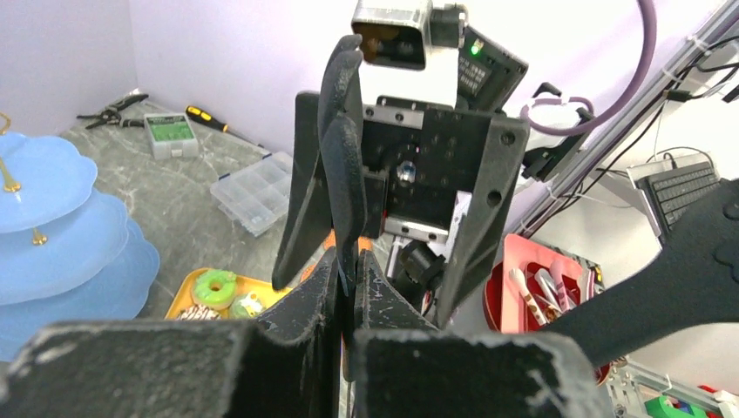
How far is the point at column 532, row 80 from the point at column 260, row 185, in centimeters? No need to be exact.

My estimate is 57 cm.

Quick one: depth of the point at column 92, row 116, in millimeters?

791 mm.

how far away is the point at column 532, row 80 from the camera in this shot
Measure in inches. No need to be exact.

Roughly 28 in.

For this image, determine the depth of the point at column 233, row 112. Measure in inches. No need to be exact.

The point at column 233, row 112 sits about 36 in away.

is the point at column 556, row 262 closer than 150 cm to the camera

Yes

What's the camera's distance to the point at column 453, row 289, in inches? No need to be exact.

Approximately 8 in.

